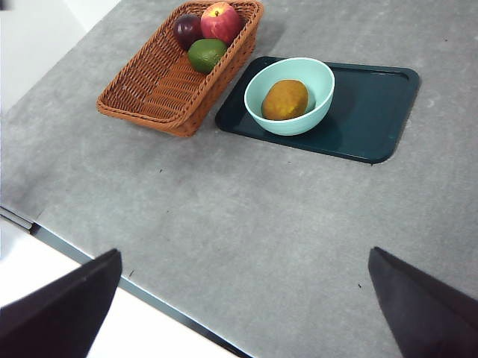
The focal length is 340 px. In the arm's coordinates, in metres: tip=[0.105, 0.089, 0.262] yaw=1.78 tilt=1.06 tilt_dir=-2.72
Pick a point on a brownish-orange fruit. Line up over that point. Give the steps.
Brownish-orange fruit: pixel (284, 99)
Going straight down, the gripper lands: below the picture
Error right in the picture ≈ -0.014 m
Error up in the picture ≈ 0.308 m
Picture right, in the arm's axes = (cos(yaw), sin(yaw)) = (cos(1.78), sin(1.78)) = (-0.208, 0.978)
Picture up, in the arm's axes = (-sin(yaw), cos(yaw)) = (-0.978, -0.208)
Move = error right × picture right + error up × picture up = -0.014 × (-0.208, 0.978) + 0.308 × (-0.978, -0.208) = (-0.298, -0.078) m
Target = tip + move = (0.105, 0.089) + (-0.298, -0.078) = (-0.193, 0.011) m
Distance to move = √((-0.298)² + (-0.078)²) = 0.308 m
Lined up to begin with (within 0.02 m)? 0.308 ≥ 0.02, so no
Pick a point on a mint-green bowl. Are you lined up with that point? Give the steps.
Mint-green bowl: pixel (287, 69)
Going straight down, the gripper lands: below the picture
Error right in the picture ≈ -0.005 m
Error up in the picture ≈ 0.368 m
Picture right, in the arm's axes = (cos(yaw), sin(yaw)) = (cos(1.78), sin(1.78)) = (-0.208, 0.978)
Picture up, in the arm's axes = (-sin(yaw), cos(yaw)) = (-0.978, -0.208)
Move = error right × picture right + error up × picture up = -0.005 × (-0.208, 0.978) + 0.368 × (-0.978, -0.208) = (-0.359, -0.081) m
Target = tip + move = (0.105, 0.089) + (-0.359, -0.081) = (-0.254, 0.008) m
Distance to move = √((-0.359)² + (-0.081)²) = 0.368 m
Lined up (within 0.02 m)? 0.368 ≥ 0.02, so no
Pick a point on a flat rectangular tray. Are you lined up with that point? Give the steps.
Flat rectangular tray: pixel (370, 111)
Going straight down, the gripper lands: below the picture
Error right in the picture ≈ 0.092 m
Error up in the picture ≈ 0.298 m
Picture right, in the arm's axes = (cos(yaw), sin(yaw)) = (cos(1.78), sin(1.78)) = (-0.208, 0.978)
Picture up, in the arm's axes = (-sin(yaw), cos(yaw)) = (-0.978, -0.208)
Move = error right × picture right + error up × picture up = 0.092 × (-0.208, 0.978) + 0.298 × (-0.978, -0.208) = (-0.311, 0.028) m
Target = tip + move = (0.105, 0.089) + (-0.311, 0.028) = (-0.206, 0.117) m
Distance to move = √((-0.311)² + 0.028²) = 0.312 m
Lined up (within 0.02 m)? 0.312 ≥ 0.02, so no
